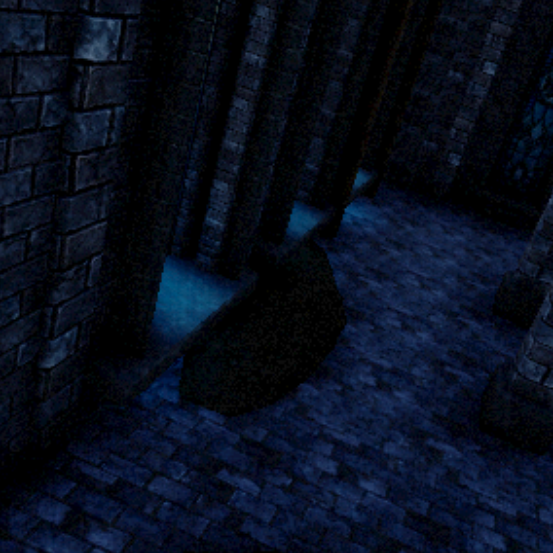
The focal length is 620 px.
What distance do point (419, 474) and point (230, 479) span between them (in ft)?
5.63

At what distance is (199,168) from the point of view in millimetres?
5990

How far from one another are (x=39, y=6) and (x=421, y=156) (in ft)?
36.9

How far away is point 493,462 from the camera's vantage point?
579 cm

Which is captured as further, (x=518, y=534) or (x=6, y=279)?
(x=518, y=534)

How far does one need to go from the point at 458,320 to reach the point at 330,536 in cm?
456

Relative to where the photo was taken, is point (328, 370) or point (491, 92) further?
point (491, 92)

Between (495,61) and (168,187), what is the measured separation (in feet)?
32.9

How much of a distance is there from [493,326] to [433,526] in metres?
4.26

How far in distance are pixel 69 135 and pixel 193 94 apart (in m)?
0.89

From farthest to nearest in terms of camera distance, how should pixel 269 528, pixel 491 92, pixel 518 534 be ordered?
pixel 491 92 > pixel 518 534 > pixel 269 528

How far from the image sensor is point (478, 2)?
39.1 ft

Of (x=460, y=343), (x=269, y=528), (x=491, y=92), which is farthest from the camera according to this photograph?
(x=491, y=92)

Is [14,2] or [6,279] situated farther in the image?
[6,279]

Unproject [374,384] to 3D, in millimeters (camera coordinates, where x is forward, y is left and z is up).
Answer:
(6498, -1078, -1148)

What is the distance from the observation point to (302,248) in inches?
345

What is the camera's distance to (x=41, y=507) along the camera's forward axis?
431 cm

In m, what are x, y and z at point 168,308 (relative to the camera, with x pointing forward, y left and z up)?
(5.62, 0.90, -0.29)

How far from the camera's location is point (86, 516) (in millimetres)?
4312

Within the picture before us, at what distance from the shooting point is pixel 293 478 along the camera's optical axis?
504 centimetres

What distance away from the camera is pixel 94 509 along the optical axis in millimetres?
4380

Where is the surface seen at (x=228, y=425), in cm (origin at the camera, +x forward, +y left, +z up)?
(542, 37, -128)

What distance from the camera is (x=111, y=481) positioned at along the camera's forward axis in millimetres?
4618
